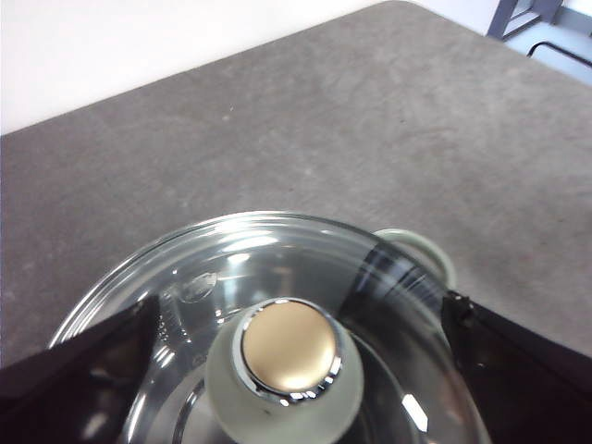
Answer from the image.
camera-to-knob distance: 6.9 in
Image vertical correction to aim the jaws at the knob: down
